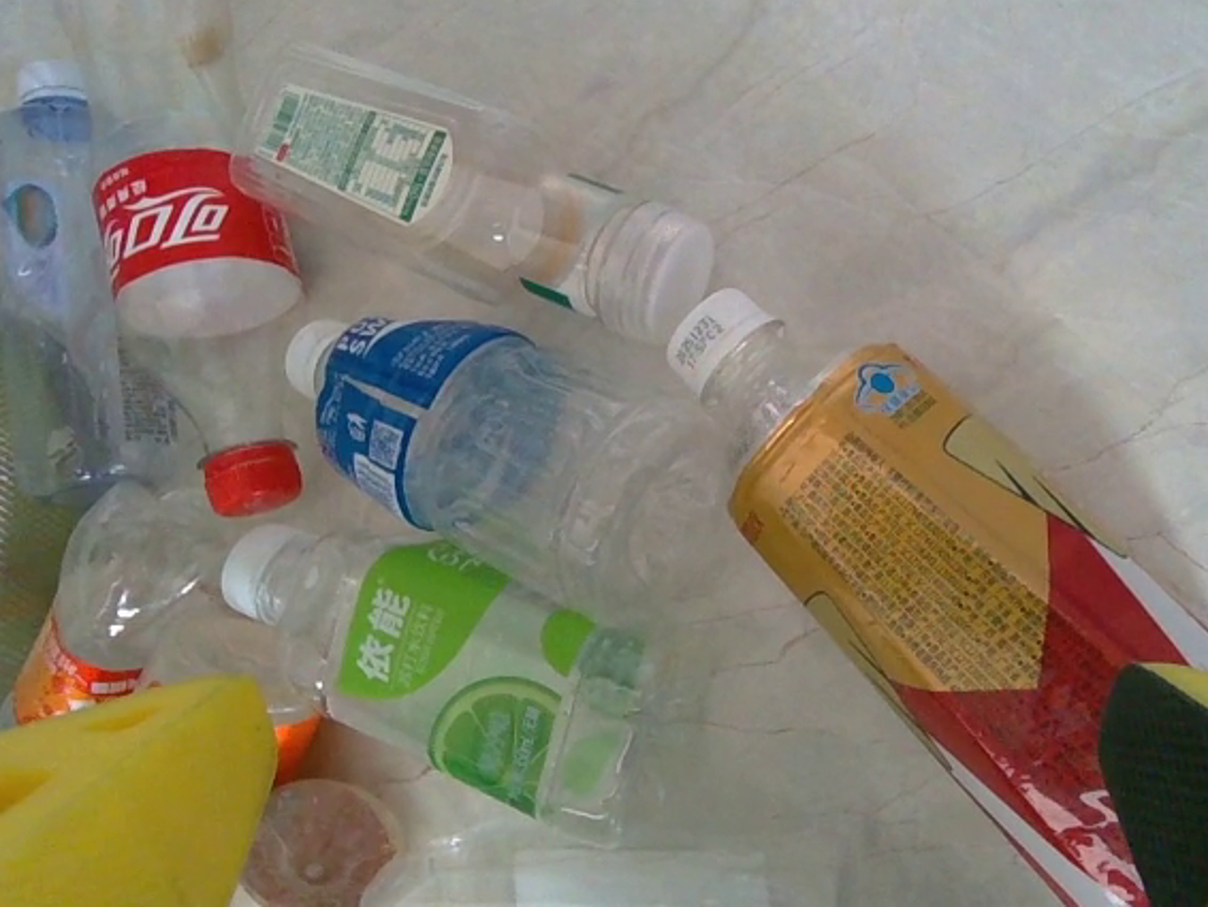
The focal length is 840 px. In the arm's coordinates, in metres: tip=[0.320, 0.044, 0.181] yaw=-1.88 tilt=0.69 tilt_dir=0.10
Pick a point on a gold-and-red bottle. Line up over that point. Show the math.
Gold-and-red bottle: at (940, 566)
Going straight down, the gripper lands at: (833, 617)
Gap right in the image ~ 0.025 m
Gap up in the image ~ 0.012 m
Image right, in the arm's axes = (cos(yaw), sin(yaw)) = (cos(-1.88), sin(-1.88)) = (-0.304, -0.953)
Image up, in the arm's axes = (-sin(yaw), cos(yaw)) = (0.953, -0.304)
Move = gap right * image right + gap up * image up = 0.025 * (-0.304, -0.953) + 0.012 * (0.953, -0.304) = (0.004, -0.027) m
Target = tip + move = (0.320, 0.044) + (0.004, -0.027) = (0.324, 0.017) m
Length of the move = sqrt(0.004**2 + (-0.027)**2) = 0.027 m
Lined up to begin with (within 0.02 m)? 0.027 >= 0.02, so no
